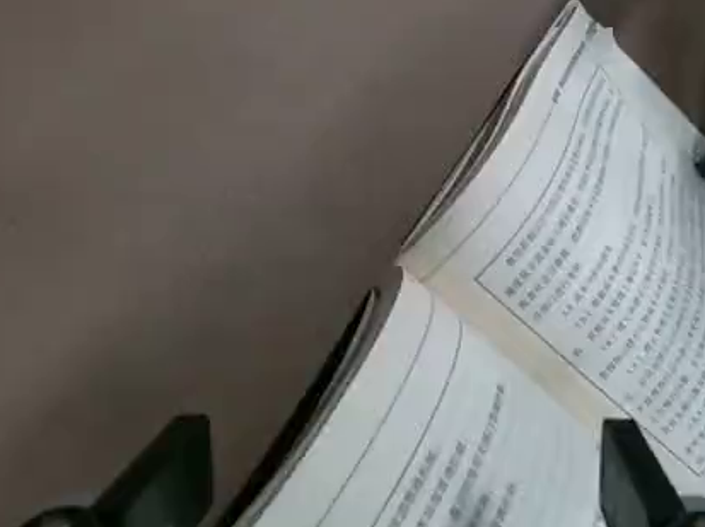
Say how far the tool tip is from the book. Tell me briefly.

Close to 9.5 centimeters.

